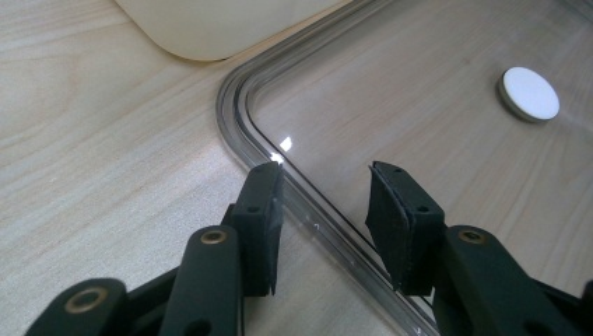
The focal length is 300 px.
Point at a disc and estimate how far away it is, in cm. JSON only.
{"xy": [529, 94], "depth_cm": 17.0}
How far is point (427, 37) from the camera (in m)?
0.18
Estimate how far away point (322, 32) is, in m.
0.16
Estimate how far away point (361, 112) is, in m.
0.14
